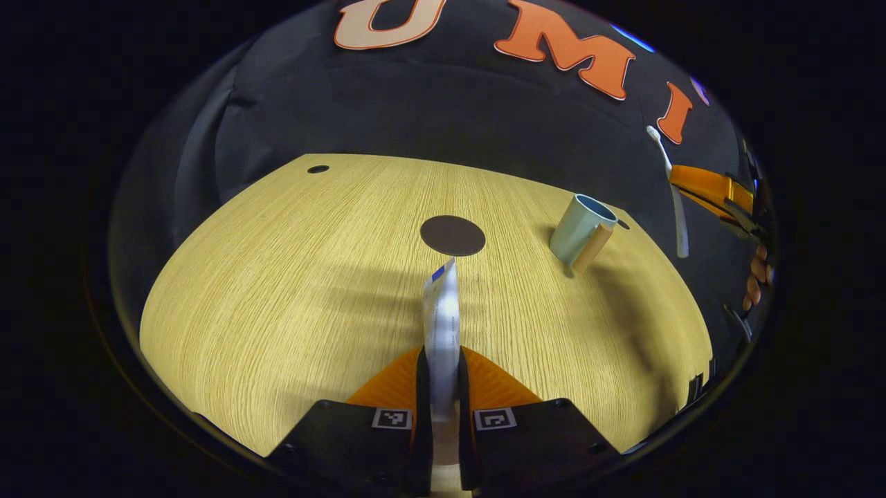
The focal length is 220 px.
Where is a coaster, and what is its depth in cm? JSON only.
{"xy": [453, 236], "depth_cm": 30.9}
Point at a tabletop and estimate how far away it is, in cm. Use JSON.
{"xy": [276, 277], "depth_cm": 19.9}
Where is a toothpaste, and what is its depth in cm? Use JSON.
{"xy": [441, 310], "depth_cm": 13.4}
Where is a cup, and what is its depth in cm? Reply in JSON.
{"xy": [581, 225], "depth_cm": 25.7}
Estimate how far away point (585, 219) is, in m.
0.25
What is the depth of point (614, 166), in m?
0.46
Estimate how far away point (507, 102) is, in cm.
37.9
